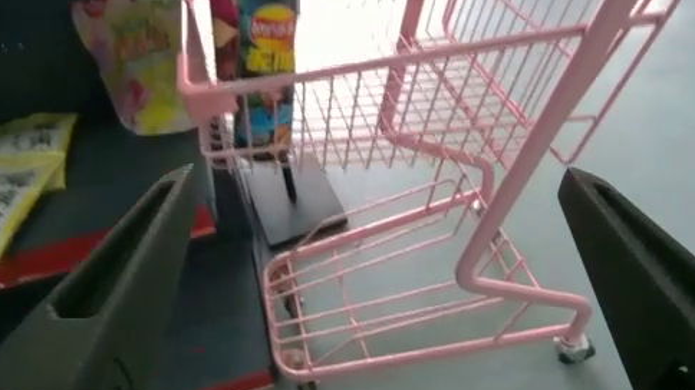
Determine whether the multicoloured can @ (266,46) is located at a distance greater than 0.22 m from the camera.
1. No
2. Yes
2.
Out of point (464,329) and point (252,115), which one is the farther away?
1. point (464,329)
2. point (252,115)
1.
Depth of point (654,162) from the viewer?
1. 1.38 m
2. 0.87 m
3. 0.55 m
1.
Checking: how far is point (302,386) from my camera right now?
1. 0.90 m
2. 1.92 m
1.
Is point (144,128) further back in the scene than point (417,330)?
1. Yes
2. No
2.
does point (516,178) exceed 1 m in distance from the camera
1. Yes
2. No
2.
